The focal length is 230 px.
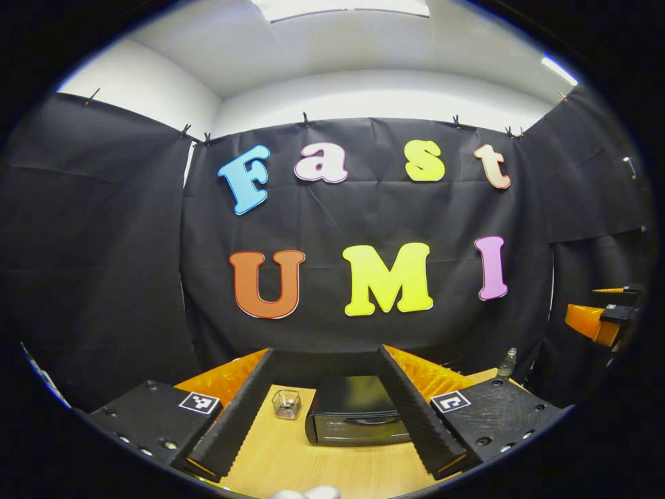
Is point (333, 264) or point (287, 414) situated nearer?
point (287, 414)

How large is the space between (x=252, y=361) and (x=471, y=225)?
87.3 centimetres

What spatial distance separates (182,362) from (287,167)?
39.57 inches

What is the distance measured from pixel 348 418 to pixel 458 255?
69.4 cm

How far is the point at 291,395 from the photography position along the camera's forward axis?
22.29 inches

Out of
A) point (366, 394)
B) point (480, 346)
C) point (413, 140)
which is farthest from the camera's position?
point (413, 140)

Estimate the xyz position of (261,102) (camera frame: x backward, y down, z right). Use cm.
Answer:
(-100.7, -101.3, -42.1)

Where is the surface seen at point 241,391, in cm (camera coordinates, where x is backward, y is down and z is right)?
(-7.8, 7.6, -4.3)

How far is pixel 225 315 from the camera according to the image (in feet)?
2.44

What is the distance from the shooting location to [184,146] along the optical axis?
75.2cm

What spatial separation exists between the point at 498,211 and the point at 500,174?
0.23 meters

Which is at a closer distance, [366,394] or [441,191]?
[366,394]

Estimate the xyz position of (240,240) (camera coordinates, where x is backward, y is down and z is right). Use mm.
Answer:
(-787, -39, -351)

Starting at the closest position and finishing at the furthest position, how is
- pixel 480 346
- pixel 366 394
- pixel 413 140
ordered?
pixel 366 394 → pixel 480 346 → pixel 413 140

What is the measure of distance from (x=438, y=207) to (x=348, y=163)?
39.9cm

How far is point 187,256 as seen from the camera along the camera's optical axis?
770mm

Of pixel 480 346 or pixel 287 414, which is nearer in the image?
pixel 287 414

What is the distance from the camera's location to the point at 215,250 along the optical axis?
78.2 cm

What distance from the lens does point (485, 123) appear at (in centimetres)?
82.7

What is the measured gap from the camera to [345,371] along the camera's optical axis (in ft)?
2.20

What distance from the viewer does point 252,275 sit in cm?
75.8

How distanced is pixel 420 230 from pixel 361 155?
0.41 meters

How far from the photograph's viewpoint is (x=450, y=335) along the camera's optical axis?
25.99 inches
